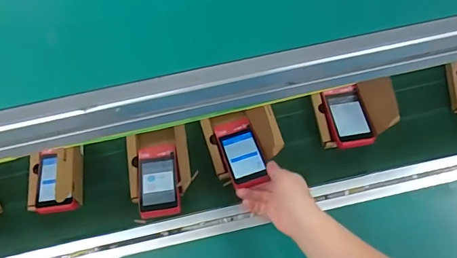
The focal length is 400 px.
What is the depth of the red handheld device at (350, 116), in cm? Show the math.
Edge pixels: (334, 89), (357, 147)
True size ≈ 10.6 cm
Apparent size = √((357 − 334)² + (147 − 89)²) = 62 px
Distance = focal length × true size ÷ apparent size = 400 × 10.6 ÷ 62 = 68.4 cm
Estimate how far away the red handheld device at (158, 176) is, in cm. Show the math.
Edge pixels: (154, 145), (161, 216)
True size ≈ 11.5 cm
Apparent size = √((161 − 154)² + (216 − 145)²) = 71 px
Distance = focal length × true size ÷ apparent size = 400 × 11.5 ÷ 71 = 64.8 cm
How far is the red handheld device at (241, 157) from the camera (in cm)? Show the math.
Edge pixels: (229, 120), (255, 185)
True size ≈ 11.5 cm
Apparent size = √((255 − 229)² + (185 − 120)²) = 70 px
Distance = focal length × true size ÷ apparent size = 400 × 11.5 ÷ 70 = 65.7 cm
